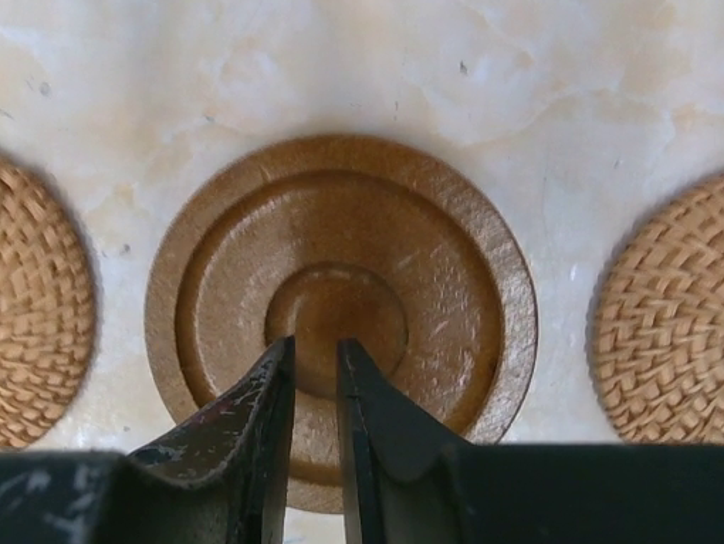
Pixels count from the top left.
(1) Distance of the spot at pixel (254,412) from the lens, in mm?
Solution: 90 mm
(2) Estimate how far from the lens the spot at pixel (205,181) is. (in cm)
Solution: 15.8 cm
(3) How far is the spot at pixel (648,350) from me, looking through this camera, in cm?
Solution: 15.9 cm
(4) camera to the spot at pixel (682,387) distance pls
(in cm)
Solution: 16.0 cm
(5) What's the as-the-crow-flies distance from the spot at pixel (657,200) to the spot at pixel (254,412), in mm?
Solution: 126 mm
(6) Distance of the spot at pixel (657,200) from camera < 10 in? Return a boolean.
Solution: true
